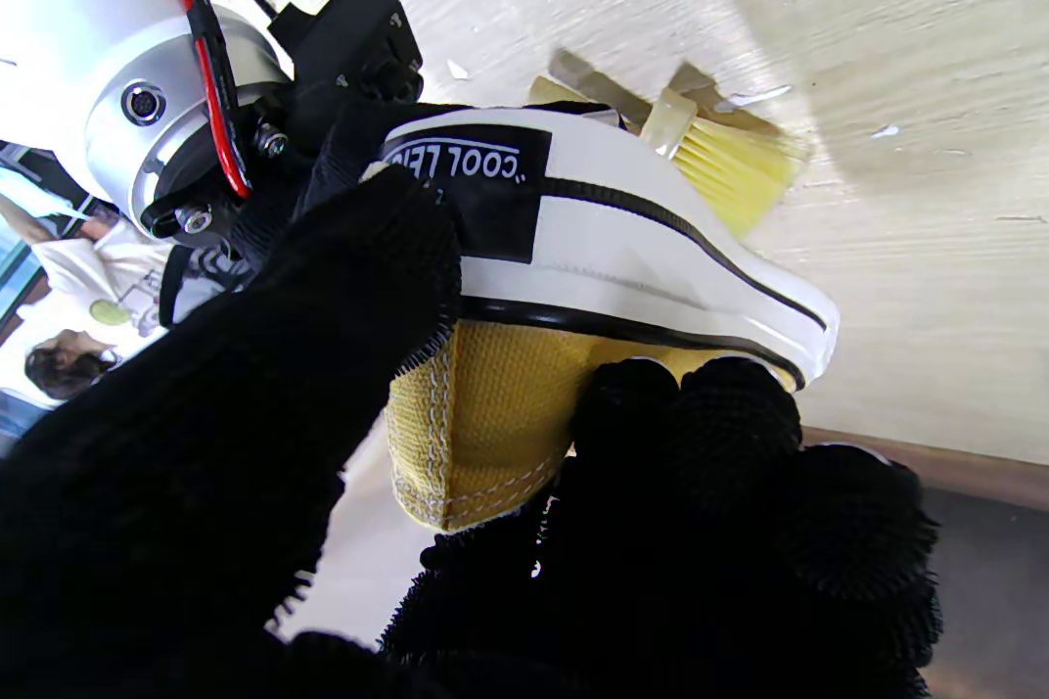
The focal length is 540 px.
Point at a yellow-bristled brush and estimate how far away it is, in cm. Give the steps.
Location: (740, 164)
Edges: (660, 97), (779, 198)
Span in the image = √((779 − 660)² + (198 − 97)²) = 156 px
True span ≈ 8.5 cm
Distance = focal length × true span ÷ span in the image = 540 × 8.5 ÷ 156 = 29.4 cm
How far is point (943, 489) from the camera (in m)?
0.47
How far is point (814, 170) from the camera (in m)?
0.29
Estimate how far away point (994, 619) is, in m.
0.40
